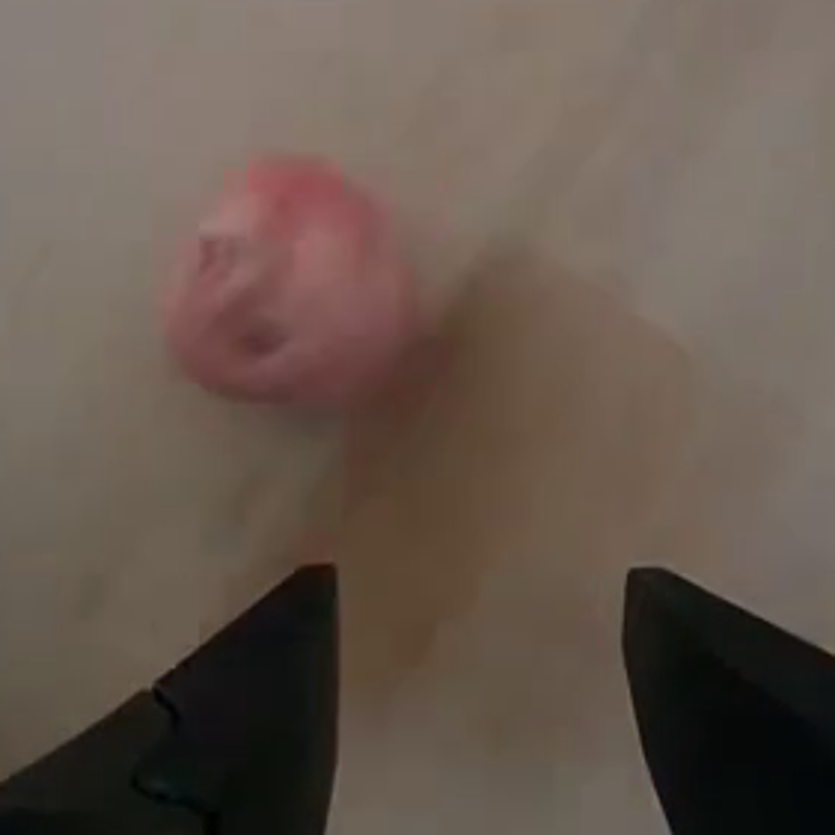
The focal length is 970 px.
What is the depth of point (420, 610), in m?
0.121
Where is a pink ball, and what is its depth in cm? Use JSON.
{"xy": [286, 283], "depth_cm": 10.6}
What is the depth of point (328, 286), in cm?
10.6
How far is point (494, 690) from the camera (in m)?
0.122
